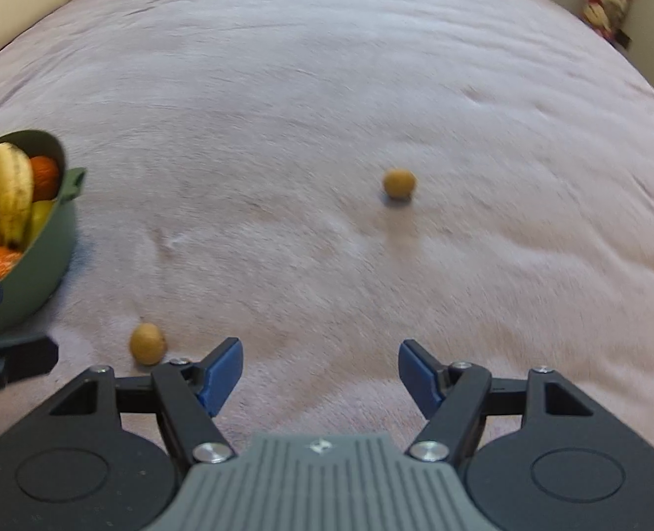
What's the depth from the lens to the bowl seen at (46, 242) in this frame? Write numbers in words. eight inches
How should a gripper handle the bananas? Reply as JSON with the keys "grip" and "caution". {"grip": "close gently around the middle of the fruit", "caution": "avoid squeezing hard, since the skin and flesh bruise easily"}
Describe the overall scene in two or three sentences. A gripper with dark jaws and blue pads reaches over a wide, pale, soft fabric surface that looks like a bed cover. Two small, round, yellowish-brown objects lie on the fabric. At the left edge is a green container holding bananas and other fruit.
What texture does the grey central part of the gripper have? Ribbed, with parallel ridges
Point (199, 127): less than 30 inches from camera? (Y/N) Y
